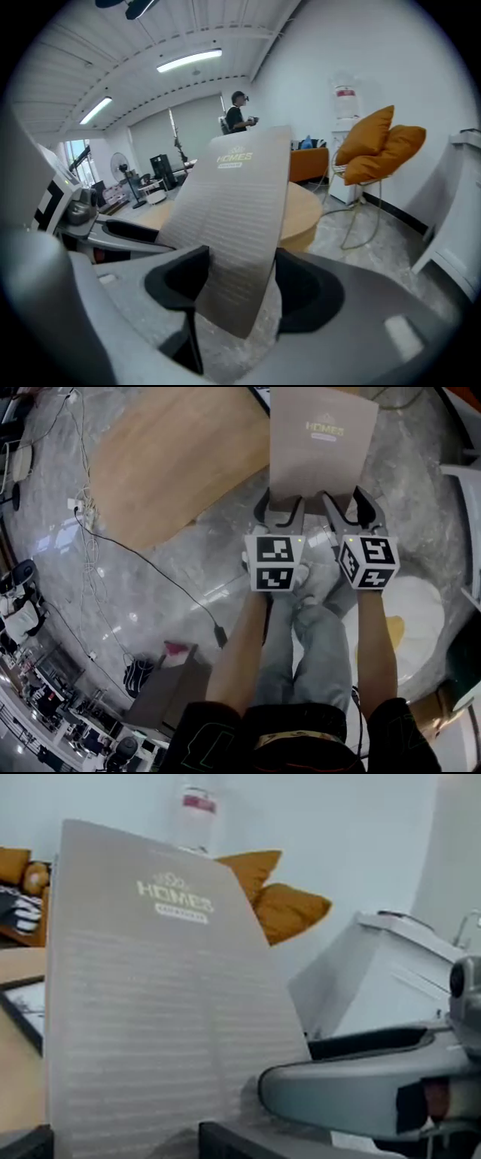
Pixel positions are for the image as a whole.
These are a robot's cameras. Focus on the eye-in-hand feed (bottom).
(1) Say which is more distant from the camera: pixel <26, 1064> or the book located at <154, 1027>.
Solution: Pixel <26, 1064>
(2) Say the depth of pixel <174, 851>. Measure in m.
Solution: 0.173 meters
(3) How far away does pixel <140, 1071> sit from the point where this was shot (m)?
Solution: 0.090 meters
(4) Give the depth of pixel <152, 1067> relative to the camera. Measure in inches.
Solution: 3.7 inches
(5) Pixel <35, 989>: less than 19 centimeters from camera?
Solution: No
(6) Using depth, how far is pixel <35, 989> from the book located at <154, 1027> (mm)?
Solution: 410 millimeters
